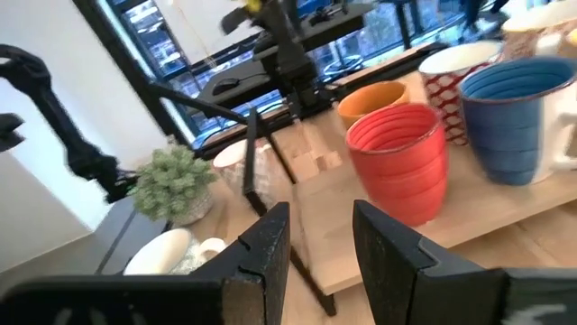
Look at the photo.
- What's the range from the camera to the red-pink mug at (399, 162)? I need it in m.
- It's roughly 0.245m from the lens.
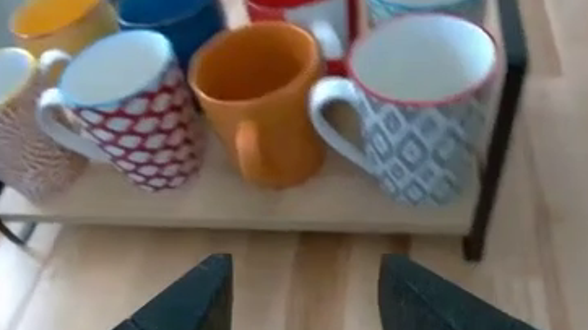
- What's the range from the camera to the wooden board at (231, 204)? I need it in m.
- It's roughly 0.407m from the lens.
